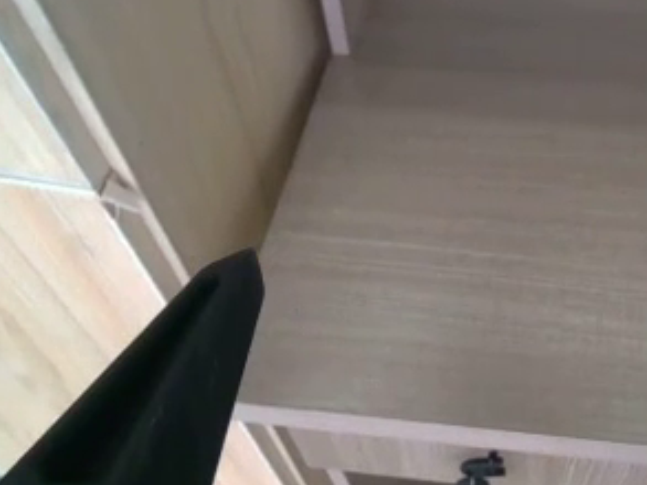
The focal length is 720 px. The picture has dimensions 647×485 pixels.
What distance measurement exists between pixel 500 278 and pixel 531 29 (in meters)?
0.266

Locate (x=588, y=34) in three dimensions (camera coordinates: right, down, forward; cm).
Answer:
(22.5, -17.8, 59.9)

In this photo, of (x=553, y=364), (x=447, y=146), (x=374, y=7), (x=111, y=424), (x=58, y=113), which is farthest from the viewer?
(x=374, y=7)

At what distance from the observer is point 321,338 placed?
1.478 feet

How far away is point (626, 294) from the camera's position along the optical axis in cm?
43.4

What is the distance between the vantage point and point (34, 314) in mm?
564

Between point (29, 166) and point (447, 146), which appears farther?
point (447, 146)

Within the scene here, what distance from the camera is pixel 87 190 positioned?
0.407 metres

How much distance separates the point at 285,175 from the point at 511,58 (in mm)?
208

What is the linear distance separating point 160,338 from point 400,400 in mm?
321

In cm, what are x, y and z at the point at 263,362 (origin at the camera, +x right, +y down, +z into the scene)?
(-3.4, 7.3, 44.7)

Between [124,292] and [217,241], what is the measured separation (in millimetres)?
67

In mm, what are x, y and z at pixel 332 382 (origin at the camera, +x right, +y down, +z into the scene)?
(6, 83, 430)

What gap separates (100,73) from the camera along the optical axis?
0.378 meters

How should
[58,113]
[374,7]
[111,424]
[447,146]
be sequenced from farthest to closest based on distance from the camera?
[374,7] → [447,146] → [58,113] → [111,424]

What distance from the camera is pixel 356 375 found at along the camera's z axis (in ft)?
1.409

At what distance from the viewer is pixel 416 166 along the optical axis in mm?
530

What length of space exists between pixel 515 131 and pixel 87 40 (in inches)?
11.97

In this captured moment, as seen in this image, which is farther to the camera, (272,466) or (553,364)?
(272,466)

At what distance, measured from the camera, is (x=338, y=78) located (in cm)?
60.2

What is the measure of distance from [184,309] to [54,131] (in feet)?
0.923

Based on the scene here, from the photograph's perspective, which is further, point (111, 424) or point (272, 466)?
point (272, 466)

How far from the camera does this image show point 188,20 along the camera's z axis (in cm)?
44.2
